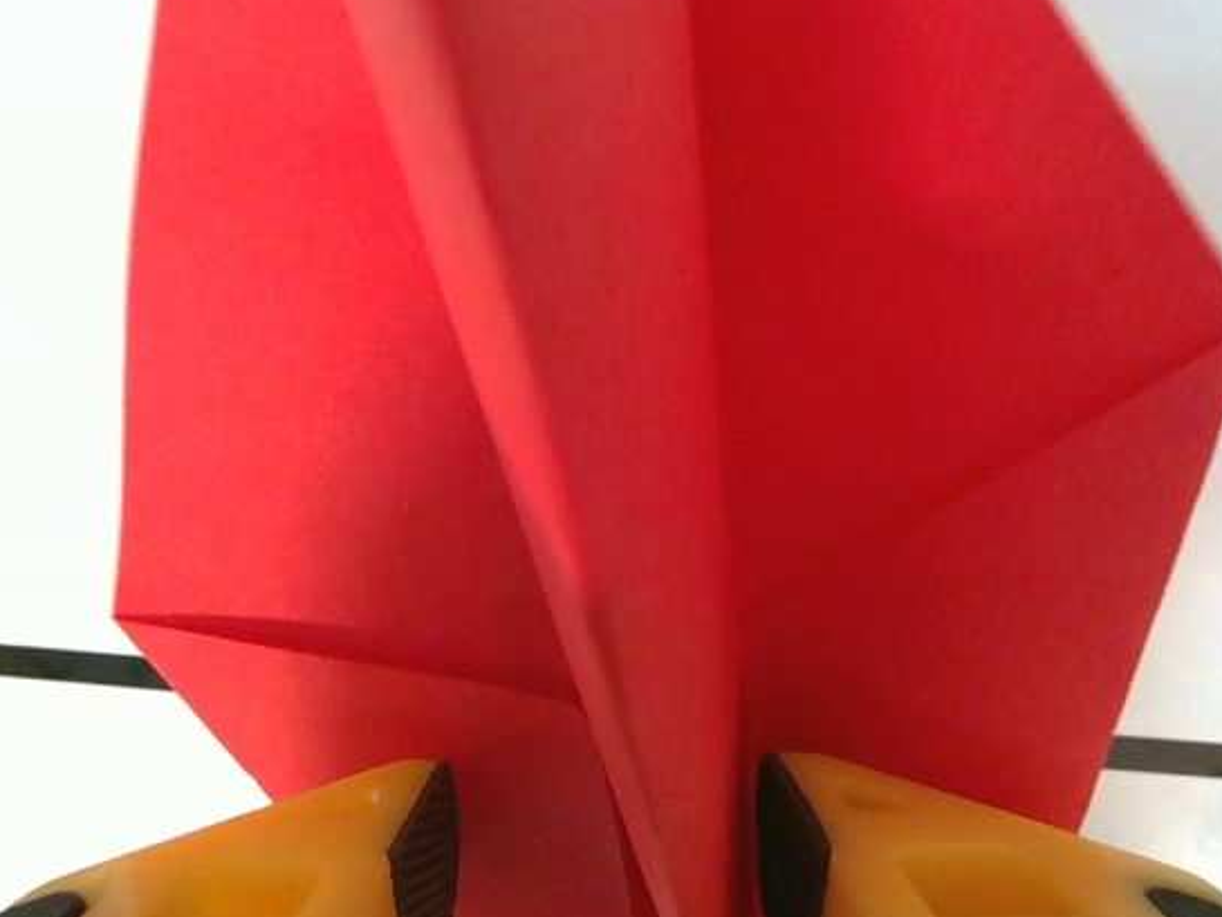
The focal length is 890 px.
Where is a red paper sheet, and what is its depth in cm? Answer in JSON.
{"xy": [689, 348], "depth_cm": 7.4}
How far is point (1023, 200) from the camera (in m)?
0.076
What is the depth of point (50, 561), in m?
0.102
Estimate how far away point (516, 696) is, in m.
0.085
